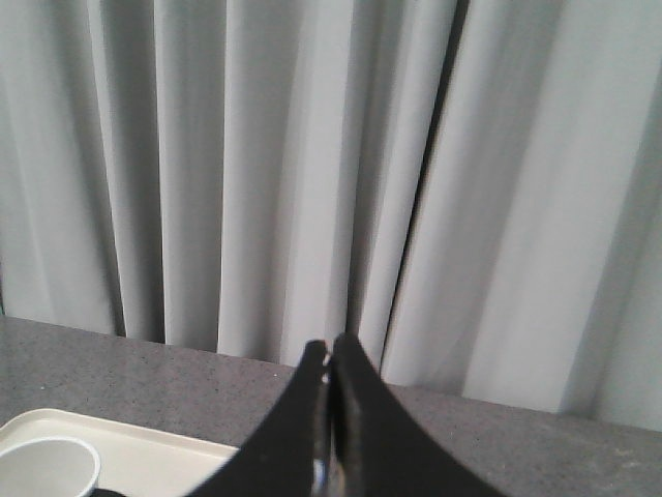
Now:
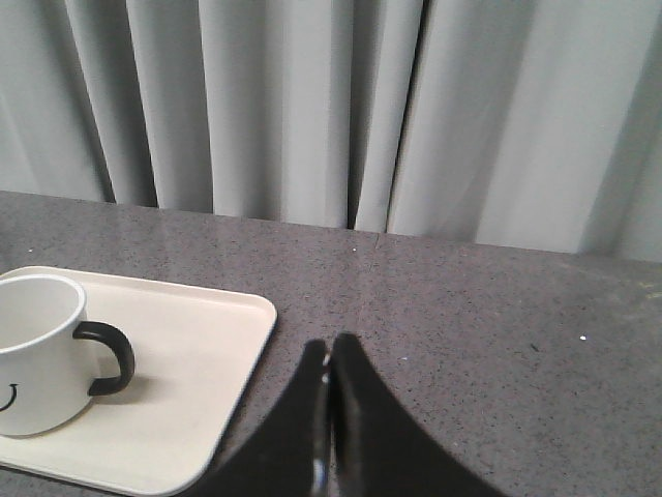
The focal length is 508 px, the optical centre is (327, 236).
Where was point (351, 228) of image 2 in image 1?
hidden
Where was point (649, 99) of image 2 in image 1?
[614, 281]
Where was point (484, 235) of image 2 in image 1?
[471, 389]
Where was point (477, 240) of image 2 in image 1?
[465, 394]
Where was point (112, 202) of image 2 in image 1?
[122, 336]
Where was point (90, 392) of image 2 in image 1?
out of view
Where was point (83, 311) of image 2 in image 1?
[98, 478]
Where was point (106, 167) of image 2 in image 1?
[120, 302]
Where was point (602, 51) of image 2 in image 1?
[570, 238]
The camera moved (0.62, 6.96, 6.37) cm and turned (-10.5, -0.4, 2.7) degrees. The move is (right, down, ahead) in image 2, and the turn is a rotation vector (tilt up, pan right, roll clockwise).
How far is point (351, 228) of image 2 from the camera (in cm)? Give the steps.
Same point in image 1: hidden, so can't triangulate
Estimated depth: about 68.8 cm
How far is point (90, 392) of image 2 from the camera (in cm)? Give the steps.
Same point in image 1: out of view, so can't triangulate
Estimated depth: about 39.6 cm
